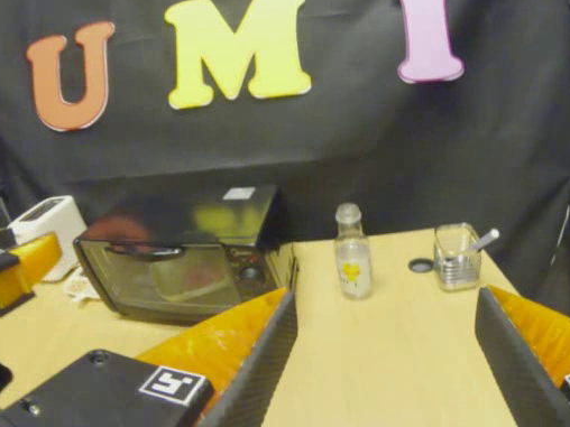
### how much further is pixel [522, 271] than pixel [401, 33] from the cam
Pixel [522, 271] sits 0.235 metres further back.

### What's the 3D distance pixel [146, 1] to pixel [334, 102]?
My estimate is 0.592 metres.

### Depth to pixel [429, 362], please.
Approximately 0.431 metres.

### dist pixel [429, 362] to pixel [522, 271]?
Approximately 0.710 metres.

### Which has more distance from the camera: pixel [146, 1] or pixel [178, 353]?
Pixel [146, 1] lies farther out.

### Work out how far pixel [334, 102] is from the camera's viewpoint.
Looks like 0.769 metres.

